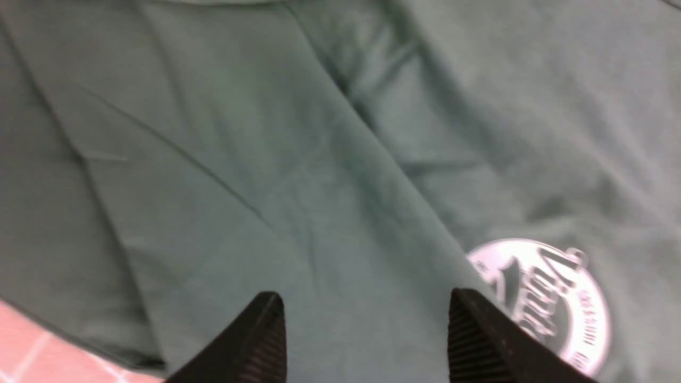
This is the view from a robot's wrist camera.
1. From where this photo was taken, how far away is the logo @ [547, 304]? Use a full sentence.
In camera coordinates, the logo @ [547, 304] has a depth of 25.5 cm.
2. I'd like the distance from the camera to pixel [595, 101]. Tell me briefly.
The photo places pixel [595, 101] at a depth of 26.9 cm.
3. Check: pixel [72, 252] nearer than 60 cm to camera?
Yes
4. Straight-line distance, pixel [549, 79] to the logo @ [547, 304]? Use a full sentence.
The logo @ [547, 304] lies at a distance from pixel [549, 79] of about 12.4 cm.
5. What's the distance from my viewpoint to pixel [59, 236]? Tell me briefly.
Looking through the camera, pixel [59, 236] is about 27.6 cm away.
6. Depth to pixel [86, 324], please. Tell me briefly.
Along the camera's viewing axis, pixel [86, 324] is 26.8 cm out.
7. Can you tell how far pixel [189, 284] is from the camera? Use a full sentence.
From the viewpoint of this photo, pixel [189, 284] is 26.7 cm away.
